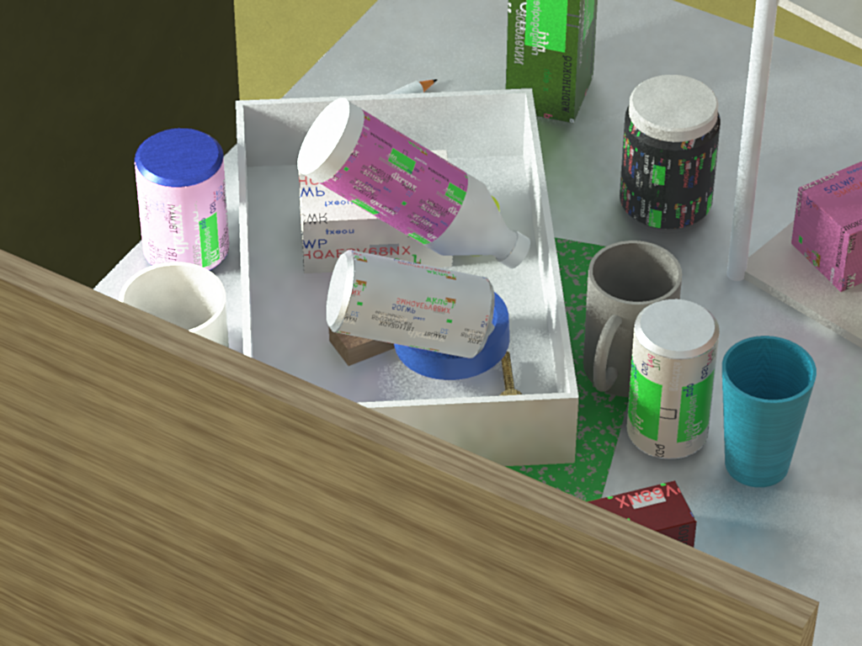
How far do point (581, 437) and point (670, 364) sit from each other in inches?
5.08

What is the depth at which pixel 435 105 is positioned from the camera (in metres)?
2.398

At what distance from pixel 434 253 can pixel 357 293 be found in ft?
0.702

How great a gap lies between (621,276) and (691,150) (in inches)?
5.83

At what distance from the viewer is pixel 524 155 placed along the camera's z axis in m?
2.440

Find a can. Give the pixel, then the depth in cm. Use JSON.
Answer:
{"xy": [410, 304], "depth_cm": 213.4}

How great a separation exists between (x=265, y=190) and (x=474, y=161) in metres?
0.189

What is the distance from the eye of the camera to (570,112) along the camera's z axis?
247.4 centimetres

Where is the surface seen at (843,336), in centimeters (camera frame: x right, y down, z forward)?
(34.6, 1.1, 228.5)

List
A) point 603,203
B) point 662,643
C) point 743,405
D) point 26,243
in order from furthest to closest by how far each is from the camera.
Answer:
point 26,243
point 603,203
point 743,405
point 662,643

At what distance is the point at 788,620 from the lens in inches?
54.42

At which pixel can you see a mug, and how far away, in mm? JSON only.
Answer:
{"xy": [619, 305], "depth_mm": 2164}

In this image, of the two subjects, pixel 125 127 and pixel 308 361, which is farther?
pixel 125 127

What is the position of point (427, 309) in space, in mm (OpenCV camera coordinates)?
(-3, -10, 2138)

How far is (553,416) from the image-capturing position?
7.026 feet

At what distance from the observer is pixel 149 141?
2.294 metres

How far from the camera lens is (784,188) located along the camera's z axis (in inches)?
95.28

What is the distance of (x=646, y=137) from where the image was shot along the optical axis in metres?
2.317

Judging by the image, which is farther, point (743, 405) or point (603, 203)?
point (603, 203)
